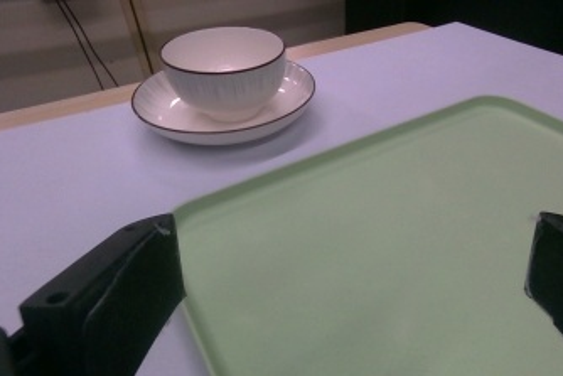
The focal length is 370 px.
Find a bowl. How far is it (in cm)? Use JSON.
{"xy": [223, 63], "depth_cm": 38.6}
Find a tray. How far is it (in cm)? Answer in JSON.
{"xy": [354, 257], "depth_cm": 24.3}
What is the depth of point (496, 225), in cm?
26.7
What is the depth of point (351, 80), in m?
0.45
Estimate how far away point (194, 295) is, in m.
0.22
